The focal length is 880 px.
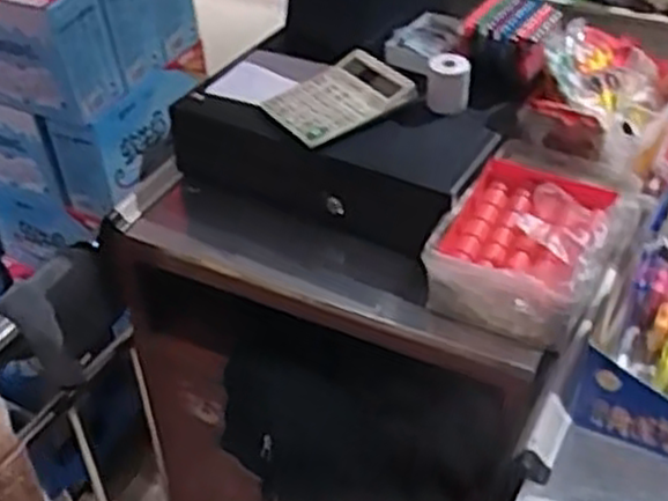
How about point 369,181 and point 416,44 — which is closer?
point 369,181

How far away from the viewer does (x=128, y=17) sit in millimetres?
1487

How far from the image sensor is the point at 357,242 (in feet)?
3.60

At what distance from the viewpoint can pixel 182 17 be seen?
159.3 cm

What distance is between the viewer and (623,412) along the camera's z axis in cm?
83.6

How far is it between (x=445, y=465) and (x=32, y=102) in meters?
0.93

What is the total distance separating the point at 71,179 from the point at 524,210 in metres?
0.92

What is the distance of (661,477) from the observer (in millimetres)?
851

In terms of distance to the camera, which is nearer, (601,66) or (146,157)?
(601,66)

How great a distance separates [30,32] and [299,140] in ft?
1.78

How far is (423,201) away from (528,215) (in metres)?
0.12

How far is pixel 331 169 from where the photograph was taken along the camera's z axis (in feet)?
3.51

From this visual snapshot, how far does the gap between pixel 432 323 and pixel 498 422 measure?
13.6 cm

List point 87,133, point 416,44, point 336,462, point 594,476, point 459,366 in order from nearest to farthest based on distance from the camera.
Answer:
point 594,476 < point 459,366 < point 336,462 < point 416,44 < point 87,133

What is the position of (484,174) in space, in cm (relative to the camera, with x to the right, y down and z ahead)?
(17.7, -9.0, 104.0)

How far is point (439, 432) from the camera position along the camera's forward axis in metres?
1.07

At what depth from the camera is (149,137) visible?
1.62m

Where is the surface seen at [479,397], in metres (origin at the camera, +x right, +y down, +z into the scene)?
(0.167, 0.169, 1.021)

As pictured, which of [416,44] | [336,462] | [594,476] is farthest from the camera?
[416,44]

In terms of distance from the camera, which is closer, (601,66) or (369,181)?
(369,181)

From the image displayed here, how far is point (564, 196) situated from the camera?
979 millimetres

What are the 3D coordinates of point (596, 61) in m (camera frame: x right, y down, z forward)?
(0.339, -0.243, 1.147)

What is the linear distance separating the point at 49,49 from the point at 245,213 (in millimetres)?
451
